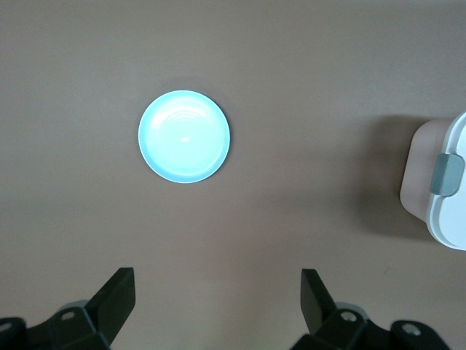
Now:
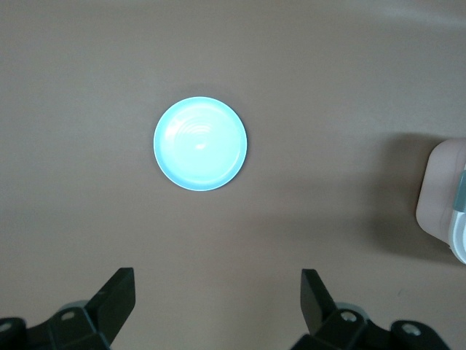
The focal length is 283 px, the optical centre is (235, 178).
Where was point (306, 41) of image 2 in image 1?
[285, 26]
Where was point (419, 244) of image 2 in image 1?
[404, 224]
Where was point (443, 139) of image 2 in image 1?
[427, 120]
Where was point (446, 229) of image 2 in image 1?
[425, 211]
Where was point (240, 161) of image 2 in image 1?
[225, 152]
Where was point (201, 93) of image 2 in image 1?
[182, 87]
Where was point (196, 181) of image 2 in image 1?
[183, 173]
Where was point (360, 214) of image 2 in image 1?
[346, 198]
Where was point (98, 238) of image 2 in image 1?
[94, 232]
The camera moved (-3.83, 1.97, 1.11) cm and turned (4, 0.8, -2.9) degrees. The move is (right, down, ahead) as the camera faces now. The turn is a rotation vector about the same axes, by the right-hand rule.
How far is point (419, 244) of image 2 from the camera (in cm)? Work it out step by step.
Match in image 1: (404, 224)
Lens distortion: small
Without the rotation = (404, 224) rotated by (-4, -0.8, 2.9) degrees = (398, 253)
Shift in x = 398 − 419 = -21 px
Pixels from centre = 398 − 235 = 163 px
Depth = (focal length × move right − pixels from centre × move ahead) ÷ shift = (283 × (-3.83) − 163 × 1.11) ÷ (-21) = (-1083.89 − 180.93) ÷ (-21) = -1264.82 ÷ (-21) = 60.2 cm
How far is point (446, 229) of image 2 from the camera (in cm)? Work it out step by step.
Match in image 1: (425, 211)
Lens distortion: small
Without the rotation = (425, 211) rotated by (-4, -0.8, 2.9) degrees = (419, 240)
Shift in x = 419 − 446 = -27 px
Pixels from centre = 419 − 235 = 184 px
Depth = (focal length × move right − pixels from centre × move ahead) ÷ shift = (283 × (-3.83) − 184 × 1.11) ÷ (-27) = (-1083.89 − 204.24) ÷ (-27) = -1288.13 ÷ (-27) = 47.7 cm
